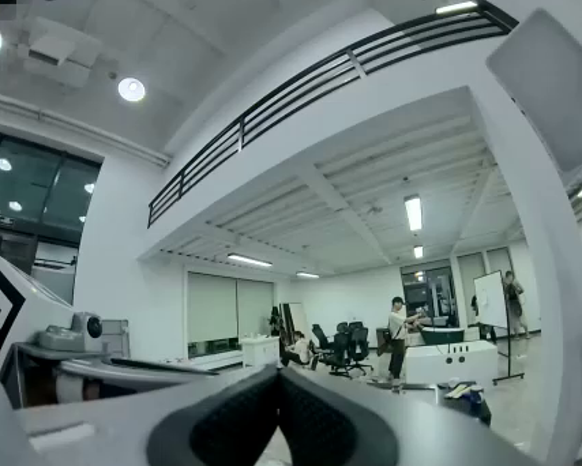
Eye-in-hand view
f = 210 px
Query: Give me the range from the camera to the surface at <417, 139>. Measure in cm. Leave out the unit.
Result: 174
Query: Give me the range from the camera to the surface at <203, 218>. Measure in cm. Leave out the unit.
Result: 249
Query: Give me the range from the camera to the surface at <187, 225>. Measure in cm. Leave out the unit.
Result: 261
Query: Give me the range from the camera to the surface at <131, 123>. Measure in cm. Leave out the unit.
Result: 388
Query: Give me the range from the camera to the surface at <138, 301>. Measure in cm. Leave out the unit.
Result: 339
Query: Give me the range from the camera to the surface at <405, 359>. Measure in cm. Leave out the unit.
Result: 263
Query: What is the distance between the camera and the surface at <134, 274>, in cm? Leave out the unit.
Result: 351
